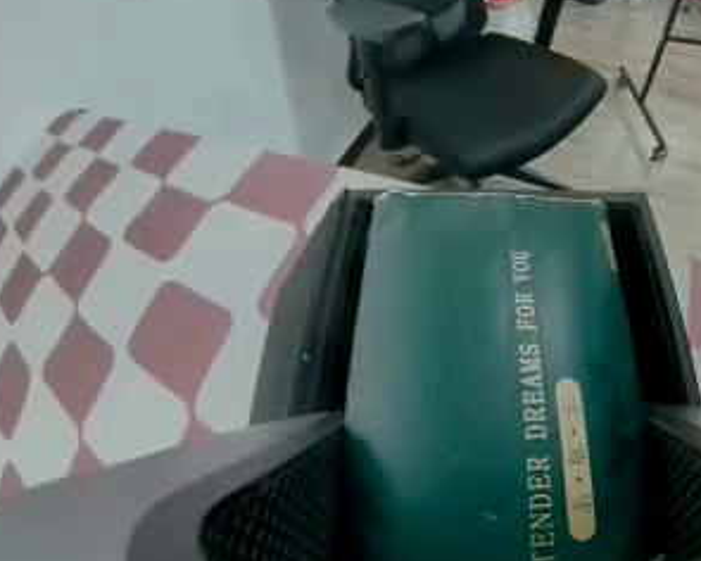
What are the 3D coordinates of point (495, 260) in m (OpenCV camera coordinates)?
(0.043, -0.006, 0.103)

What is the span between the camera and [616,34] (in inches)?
51.90

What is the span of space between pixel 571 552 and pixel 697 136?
1706mm

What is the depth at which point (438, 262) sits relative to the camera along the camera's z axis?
0.109 metres

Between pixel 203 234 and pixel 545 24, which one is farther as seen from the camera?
pixel 545 24

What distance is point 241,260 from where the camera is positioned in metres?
0.271

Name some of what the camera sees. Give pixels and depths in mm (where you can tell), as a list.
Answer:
- open black container (300, 314)
- green packet (476, 314): 100 mm
- checked tablecloth (96, 314)

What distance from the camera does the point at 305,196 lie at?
0.282 m

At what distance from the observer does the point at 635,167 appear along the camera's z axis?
97.0 centimetres

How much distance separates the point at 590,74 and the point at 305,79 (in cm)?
81.6

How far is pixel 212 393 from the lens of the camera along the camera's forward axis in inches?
9.12

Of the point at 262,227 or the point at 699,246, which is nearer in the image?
the point at 262,227

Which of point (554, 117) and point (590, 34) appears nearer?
point (554, 117)

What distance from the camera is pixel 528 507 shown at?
0.077 metres

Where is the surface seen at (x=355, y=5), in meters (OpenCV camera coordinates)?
(-0.026, -0.461, 0.528)

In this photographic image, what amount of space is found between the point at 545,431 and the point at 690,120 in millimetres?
1769

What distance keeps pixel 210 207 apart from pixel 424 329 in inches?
10.15

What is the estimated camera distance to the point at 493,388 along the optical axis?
92 millimetres
